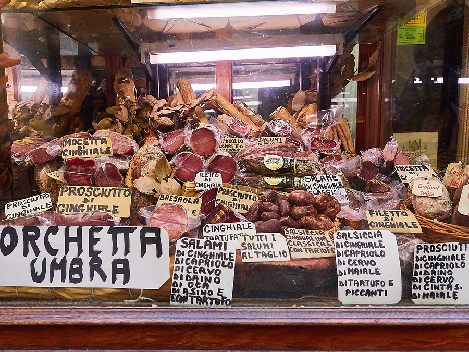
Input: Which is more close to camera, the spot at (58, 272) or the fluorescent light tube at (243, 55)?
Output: The spot at (58, 272)
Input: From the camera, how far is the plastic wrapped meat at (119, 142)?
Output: 113.1 centimetres
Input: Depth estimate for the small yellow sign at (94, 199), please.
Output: 95.2 centimetres
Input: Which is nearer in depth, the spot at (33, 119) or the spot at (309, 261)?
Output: The spot at (309, 261)
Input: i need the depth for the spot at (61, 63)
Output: 135.1 centimetres
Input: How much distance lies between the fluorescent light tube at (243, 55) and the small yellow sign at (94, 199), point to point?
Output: 82.0 centimetres
